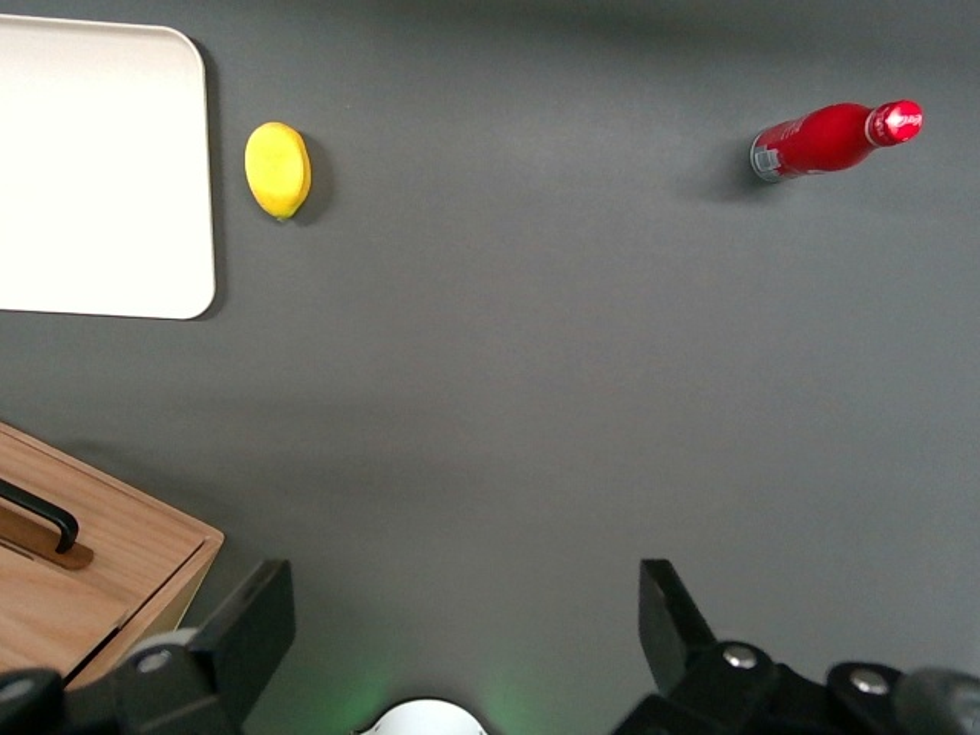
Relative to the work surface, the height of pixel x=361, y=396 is 0 cm.
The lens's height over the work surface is 61 cm.
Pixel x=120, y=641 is 19 cm above the work surface.
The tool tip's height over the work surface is 47 cm.
